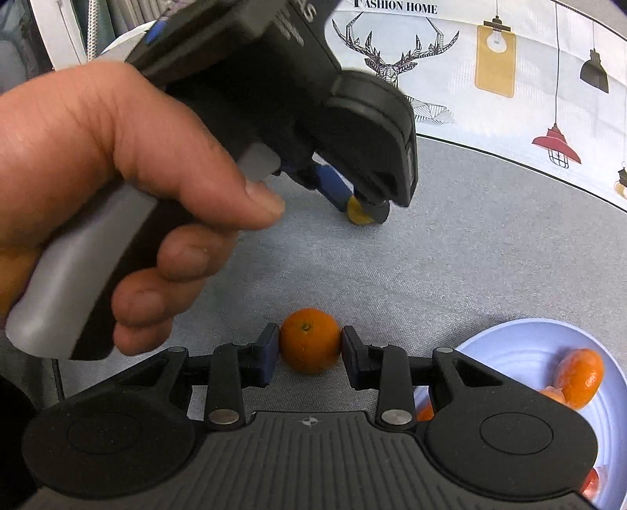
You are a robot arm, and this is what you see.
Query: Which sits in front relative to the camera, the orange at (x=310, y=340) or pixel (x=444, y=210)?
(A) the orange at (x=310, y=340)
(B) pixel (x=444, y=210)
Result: A
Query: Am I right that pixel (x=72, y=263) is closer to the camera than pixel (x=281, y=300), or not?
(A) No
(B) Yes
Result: B
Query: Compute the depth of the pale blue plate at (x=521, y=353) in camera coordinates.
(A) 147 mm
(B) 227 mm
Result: A
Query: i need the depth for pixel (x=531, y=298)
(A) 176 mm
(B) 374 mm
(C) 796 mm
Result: A
